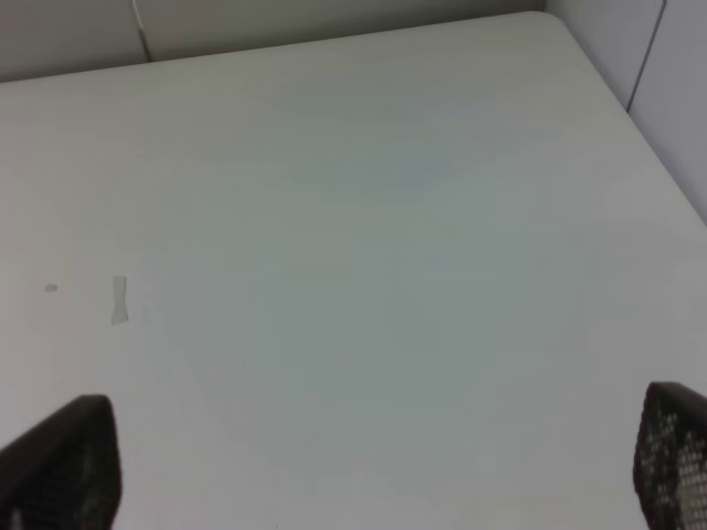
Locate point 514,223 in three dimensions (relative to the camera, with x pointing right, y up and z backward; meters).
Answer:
(0.120, 0.032, -0.511)

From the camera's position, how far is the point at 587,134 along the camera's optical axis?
0.577 metres

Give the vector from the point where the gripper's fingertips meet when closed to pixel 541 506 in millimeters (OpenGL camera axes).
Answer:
(100, -102, -253)

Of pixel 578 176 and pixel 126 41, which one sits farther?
pixel 126 41

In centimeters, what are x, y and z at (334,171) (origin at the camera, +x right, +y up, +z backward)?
(-1.8, 7.8, -55.3)

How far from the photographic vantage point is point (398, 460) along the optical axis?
0.391 meters

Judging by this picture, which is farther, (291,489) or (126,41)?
(126,41)

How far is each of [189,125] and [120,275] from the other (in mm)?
172

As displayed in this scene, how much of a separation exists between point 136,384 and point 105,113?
291mm

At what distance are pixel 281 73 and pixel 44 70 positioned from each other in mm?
227

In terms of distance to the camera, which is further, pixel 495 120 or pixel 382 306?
pixel 495 120

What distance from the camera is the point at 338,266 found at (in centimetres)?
48.7

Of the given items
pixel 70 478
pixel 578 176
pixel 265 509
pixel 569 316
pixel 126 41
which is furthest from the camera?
pixel 126 41

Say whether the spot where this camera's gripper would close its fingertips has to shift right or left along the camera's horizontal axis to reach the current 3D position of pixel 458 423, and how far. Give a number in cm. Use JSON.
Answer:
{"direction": "right", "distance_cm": 5.9}

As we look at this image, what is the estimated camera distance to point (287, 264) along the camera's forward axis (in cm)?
49.0

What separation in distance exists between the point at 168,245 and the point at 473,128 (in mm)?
276

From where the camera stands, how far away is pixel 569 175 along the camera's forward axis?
21.42 inches

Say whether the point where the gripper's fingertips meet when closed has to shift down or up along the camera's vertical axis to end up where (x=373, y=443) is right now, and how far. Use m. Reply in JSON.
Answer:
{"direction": "down", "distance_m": 0.075}

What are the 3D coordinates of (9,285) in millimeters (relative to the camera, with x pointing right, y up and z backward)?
(-245, -14, -481)

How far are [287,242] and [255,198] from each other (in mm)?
55

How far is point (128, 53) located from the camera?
2.150 feet

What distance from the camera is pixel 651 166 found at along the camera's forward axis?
0.549 metres

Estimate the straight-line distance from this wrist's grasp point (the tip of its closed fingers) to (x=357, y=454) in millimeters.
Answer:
286

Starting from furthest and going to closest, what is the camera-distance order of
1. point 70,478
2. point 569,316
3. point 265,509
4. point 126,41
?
point 126,41 > point 569,316 > point 265,509 > point 70,478

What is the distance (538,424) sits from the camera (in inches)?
15.91

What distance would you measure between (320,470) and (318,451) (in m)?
0.012

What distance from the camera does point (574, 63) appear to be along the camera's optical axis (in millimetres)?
643
